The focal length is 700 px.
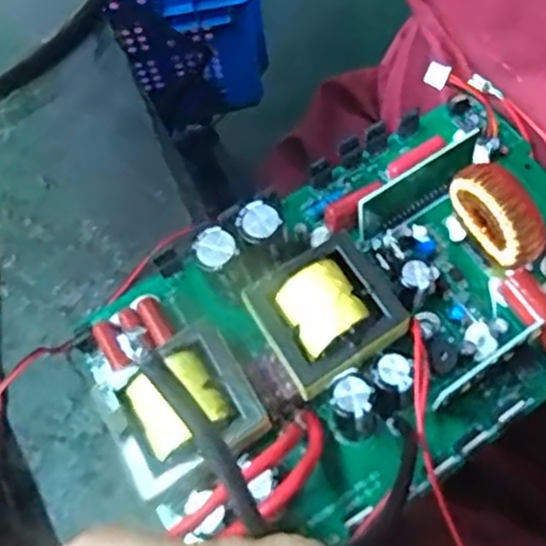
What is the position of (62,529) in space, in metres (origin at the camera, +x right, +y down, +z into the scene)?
(-0.074, 0.088, 0.280)

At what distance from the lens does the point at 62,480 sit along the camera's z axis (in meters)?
0.284

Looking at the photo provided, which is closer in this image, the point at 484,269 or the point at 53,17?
the point at 484,269

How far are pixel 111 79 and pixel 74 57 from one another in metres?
0.028

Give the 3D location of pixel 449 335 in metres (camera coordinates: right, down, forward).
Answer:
(0.071, 0.024, 0.280)

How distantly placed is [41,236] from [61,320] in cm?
4.3

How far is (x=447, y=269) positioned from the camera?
0.946 ft

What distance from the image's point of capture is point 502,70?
0.877 ft

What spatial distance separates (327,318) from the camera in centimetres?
25.5

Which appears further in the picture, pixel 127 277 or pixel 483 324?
pixel 127 277

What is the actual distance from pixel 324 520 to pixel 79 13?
0.272 meters

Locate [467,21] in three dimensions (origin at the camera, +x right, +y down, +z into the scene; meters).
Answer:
(0.078, -0.100, 0.260)

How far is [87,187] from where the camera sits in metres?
0.333

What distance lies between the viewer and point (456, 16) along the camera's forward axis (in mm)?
264

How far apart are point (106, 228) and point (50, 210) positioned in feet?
0.095

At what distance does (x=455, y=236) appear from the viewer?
0.290 m

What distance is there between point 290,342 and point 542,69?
0.461 ft

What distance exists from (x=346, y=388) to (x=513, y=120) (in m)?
0.155

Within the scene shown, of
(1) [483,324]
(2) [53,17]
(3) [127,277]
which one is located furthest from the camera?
(2) [53,17]

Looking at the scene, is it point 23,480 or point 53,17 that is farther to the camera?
point 53,17

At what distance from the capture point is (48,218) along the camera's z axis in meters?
0.328

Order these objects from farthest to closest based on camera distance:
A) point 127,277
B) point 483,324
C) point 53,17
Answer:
point 53,17
point 127,277
point 483,324

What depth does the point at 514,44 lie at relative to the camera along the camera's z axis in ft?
0.818
